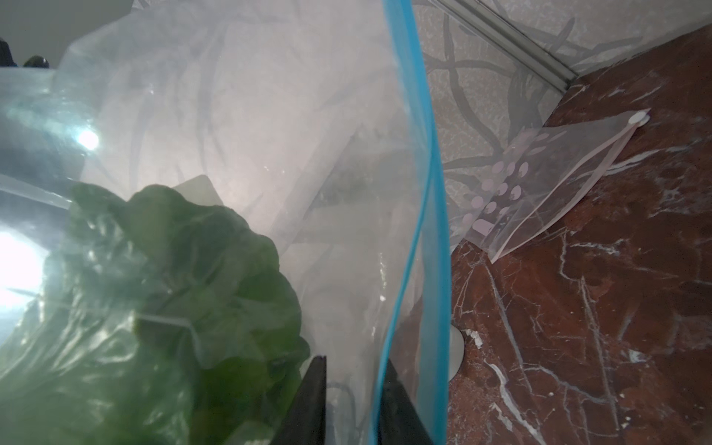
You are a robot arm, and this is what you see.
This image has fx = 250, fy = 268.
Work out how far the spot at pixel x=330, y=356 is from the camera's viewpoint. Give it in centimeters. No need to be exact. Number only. 24
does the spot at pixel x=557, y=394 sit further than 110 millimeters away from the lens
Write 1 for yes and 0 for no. 1
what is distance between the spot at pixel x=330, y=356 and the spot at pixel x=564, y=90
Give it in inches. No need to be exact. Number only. 28
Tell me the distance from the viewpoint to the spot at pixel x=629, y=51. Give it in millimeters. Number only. 413
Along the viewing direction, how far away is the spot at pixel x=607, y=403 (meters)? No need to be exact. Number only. 0.21
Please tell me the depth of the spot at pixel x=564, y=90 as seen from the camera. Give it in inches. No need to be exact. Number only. 22
